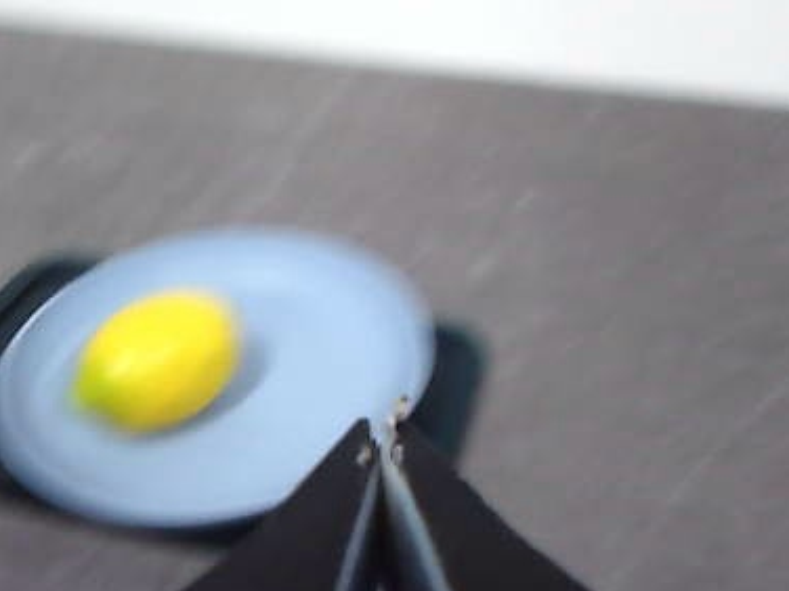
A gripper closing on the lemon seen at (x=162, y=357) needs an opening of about 3.0 inches.
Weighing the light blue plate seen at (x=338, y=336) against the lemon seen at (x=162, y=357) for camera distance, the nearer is the lemon.
